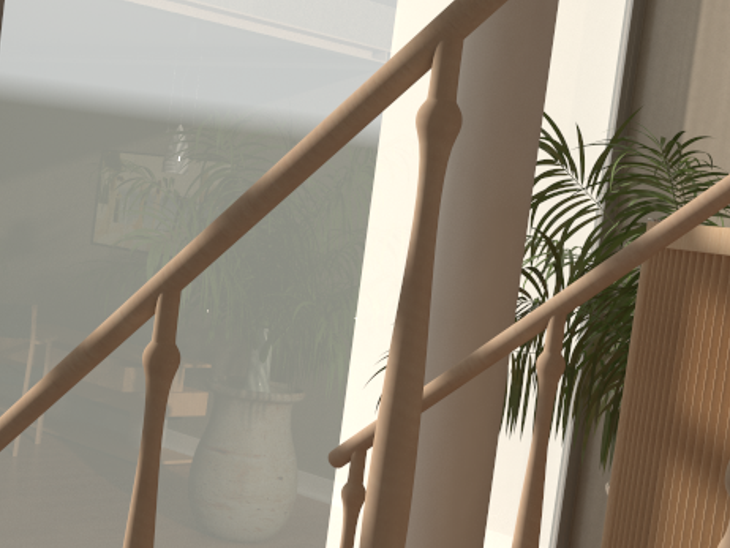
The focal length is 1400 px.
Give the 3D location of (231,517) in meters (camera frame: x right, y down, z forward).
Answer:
(-0.48, 0.88, 5.03)

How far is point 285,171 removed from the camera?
67.4 inches

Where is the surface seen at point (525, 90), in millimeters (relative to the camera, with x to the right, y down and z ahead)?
(335, -386, 3006)

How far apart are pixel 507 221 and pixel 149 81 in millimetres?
1855

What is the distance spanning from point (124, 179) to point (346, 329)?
1.25 metres

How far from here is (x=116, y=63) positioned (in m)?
4.38

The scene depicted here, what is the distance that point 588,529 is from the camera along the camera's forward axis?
6.64 metres

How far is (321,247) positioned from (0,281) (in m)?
1.41

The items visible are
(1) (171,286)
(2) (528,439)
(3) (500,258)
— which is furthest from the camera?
(2) (528,439)

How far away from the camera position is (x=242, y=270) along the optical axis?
16.1 feet

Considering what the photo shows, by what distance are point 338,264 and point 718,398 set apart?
278cm

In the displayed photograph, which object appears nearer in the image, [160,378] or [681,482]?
[160,378]

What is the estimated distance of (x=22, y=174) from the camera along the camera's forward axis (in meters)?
4.17

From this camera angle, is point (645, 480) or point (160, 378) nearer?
point (160, 378)

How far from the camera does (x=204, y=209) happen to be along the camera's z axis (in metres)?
4.74

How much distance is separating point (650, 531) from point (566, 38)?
378 centimetres

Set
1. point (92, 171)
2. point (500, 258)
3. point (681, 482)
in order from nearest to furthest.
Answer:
point (681, 482) → point (500, 258) → point (92, 171)

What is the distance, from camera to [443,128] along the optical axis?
1.56 meters

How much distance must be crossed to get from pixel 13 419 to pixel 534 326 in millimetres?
989

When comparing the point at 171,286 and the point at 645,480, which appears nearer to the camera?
the point at 171,286

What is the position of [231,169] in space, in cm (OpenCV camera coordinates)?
(-46, -36, 482)

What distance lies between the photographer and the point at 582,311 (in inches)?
208

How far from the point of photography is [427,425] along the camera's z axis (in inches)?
120
